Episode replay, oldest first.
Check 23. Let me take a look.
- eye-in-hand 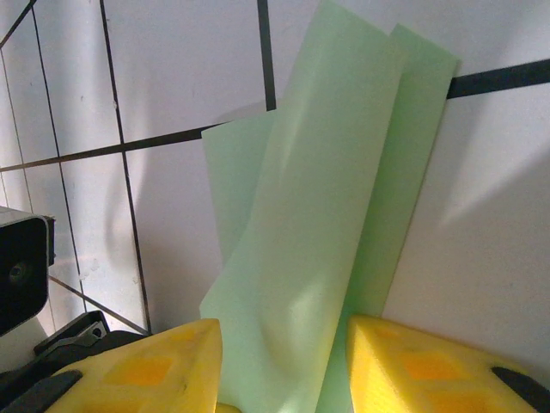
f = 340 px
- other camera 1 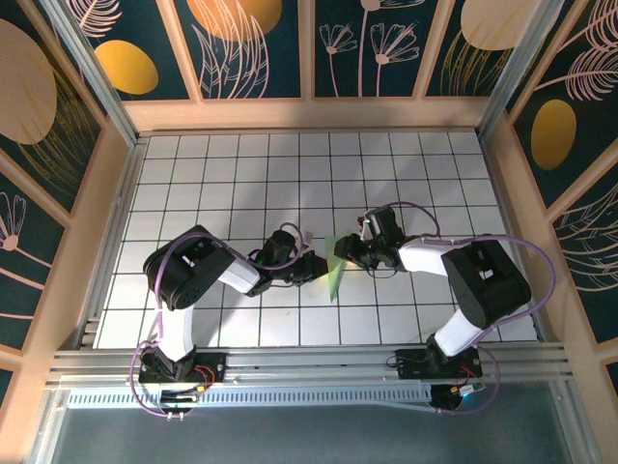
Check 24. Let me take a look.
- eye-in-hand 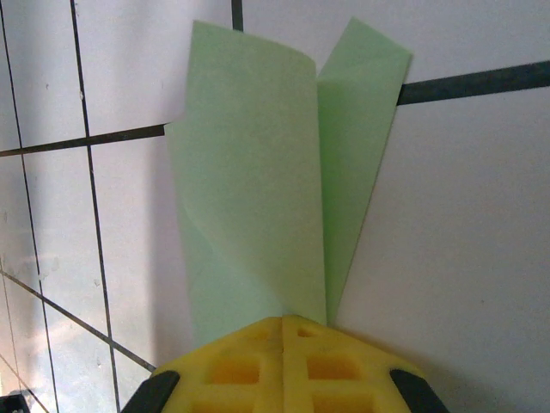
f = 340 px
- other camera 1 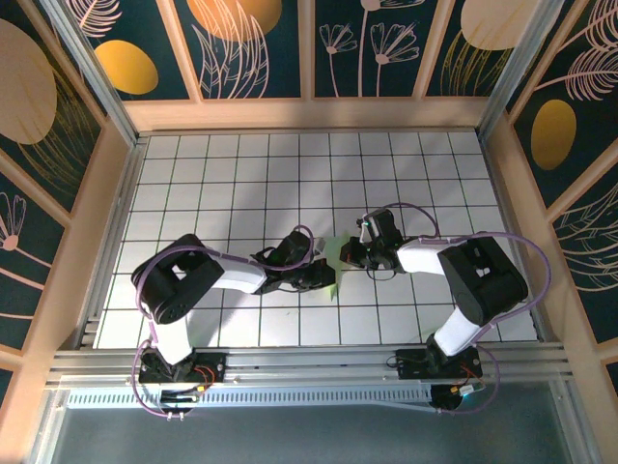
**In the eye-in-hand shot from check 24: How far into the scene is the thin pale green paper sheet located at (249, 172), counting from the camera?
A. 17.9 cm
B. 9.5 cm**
B. 9.5 cm

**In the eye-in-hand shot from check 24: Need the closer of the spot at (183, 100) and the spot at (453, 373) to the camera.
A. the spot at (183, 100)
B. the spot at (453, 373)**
B. the spot at (453, 373)

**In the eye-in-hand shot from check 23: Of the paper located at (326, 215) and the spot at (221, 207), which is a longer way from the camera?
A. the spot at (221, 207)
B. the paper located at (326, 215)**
A. the spot at (221, 207)

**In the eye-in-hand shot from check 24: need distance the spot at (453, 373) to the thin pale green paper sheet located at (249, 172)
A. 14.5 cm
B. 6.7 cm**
B. 6.7 cm

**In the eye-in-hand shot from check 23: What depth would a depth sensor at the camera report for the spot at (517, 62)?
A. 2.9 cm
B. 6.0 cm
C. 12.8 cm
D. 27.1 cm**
B. 6.0 cm

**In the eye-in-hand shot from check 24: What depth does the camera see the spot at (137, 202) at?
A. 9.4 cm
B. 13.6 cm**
B. 13.6 cm

